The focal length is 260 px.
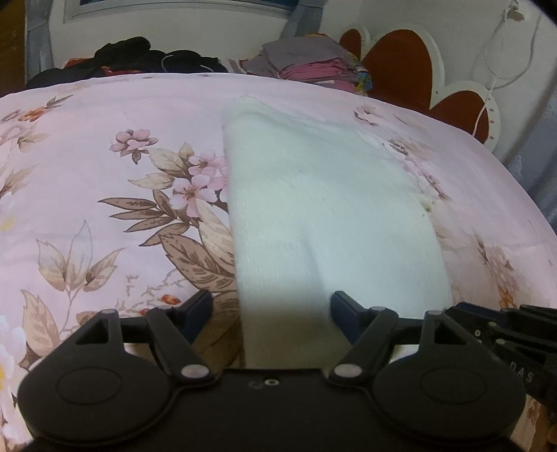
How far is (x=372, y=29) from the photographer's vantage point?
118.2 cm

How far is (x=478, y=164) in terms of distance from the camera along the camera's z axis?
1.654 ft

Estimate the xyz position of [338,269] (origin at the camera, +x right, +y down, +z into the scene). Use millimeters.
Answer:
(41, 22, 159)

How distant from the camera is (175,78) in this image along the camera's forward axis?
35.7 centimetres

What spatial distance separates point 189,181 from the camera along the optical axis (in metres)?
0.205

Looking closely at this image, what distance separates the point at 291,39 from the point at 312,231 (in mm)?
1672

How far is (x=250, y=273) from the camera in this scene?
0.149 m

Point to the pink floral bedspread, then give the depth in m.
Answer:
(104,167), 0.192 m

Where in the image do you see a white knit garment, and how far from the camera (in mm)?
[323,216], 178 mm

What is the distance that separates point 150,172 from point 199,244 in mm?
89

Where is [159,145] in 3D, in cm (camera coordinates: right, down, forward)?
(-11.3, -9.0, 22.9)

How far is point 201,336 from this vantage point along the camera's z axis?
0.437 feet

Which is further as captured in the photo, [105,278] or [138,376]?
[105,278]

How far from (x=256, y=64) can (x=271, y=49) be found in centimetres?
14.4

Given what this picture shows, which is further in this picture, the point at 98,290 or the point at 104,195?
the point at 104,195

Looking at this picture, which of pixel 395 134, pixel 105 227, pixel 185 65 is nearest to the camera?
pixel 105 227

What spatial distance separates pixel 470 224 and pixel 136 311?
404 mm

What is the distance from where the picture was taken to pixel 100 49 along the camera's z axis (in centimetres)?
87.3

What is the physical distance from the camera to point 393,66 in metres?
1.117
